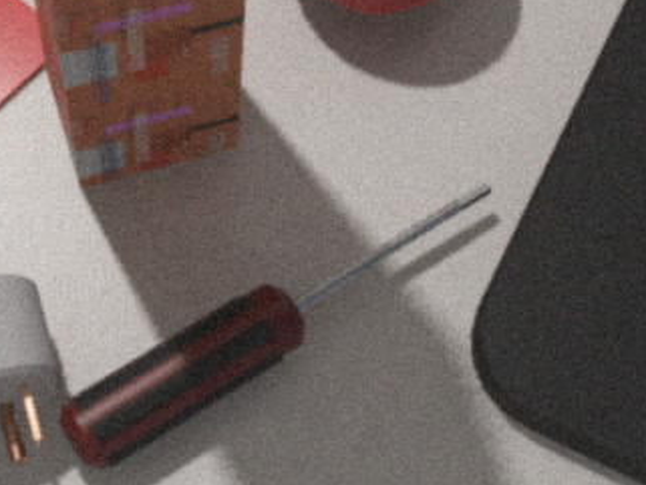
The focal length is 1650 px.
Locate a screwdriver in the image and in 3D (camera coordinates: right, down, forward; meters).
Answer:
(210, 359), at (-0.029, 0.030, 0.432)

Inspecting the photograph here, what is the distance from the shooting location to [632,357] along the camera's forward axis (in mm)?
453

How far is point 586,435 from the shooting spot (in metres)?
0.44

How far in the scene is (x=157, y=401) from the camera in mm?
428

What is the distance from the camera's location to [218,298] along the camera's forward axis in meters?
0.46

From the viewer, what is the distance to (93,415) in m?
0.42

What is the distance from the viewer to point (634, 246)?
0.47 metres

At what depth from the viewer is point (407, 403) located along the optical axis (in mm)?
454
